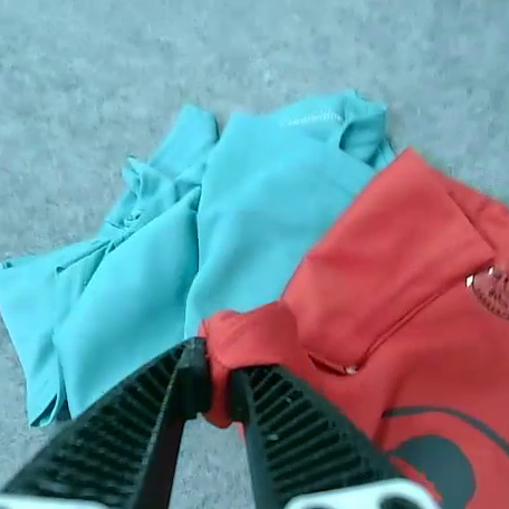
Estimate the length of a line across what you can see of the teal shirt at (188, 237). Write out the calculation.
True size ≈ 24.5 cm
Edges: (26, 375), (357, 95)
Apparent size = √((357 − 26)² + (375 − 95)²) = 434 px
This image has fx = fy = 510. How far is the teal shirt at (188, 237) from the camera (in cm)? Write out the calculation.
Distance = focal length × true size / apparent size = 510 × 24.5 / 434 = 28.8 cm
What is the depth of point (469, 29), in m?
0.31
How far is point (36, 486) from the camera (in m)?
0.08
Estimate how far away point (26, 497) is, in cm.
7.7
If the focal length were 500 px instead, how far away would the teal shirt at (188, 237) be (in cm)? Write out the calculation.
Distance = focal length × true size / apparent size = 500 × 24.5 / 434 = 28.2 cm
